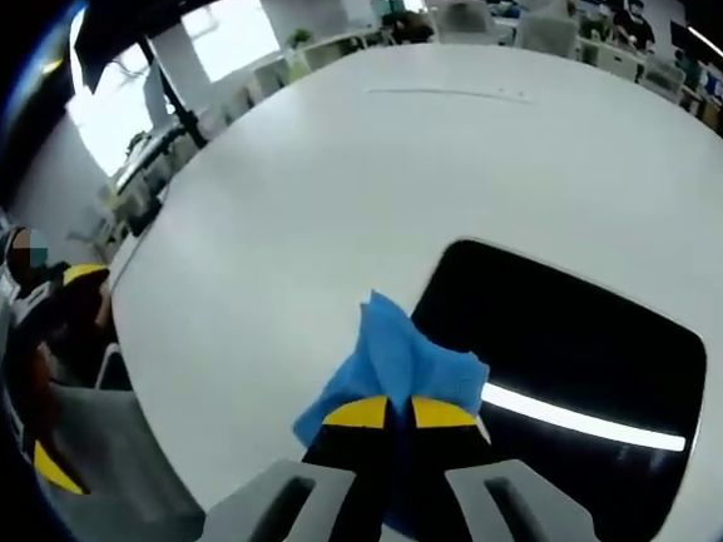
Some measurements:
Does the spot at column 308, row 68 appear closer to the camera than the spot at column 370, row 69 in this picture?
=> No
Estimate the distance from the camera to the spot at column 266, row 219. Use metres. Just the number.
=> 0.260
I'd like to know which is nearer the camera: the spot at column 584, row 159 or the spot at column 194, row 222.
=> spot at column 584, row 159
how about the spot at column 211, row 299, is it farther than 0.1 m from the camera
=> Yes
Please tell me the depth of the spot at column 434, row 404 as seen from the camera. Use metres. Just the number.
=> 0.092
Quick check: how far is the spot at column 584, row 159 from the spot at column 308, row 68? Use metres. Just the number.
=> 3.963
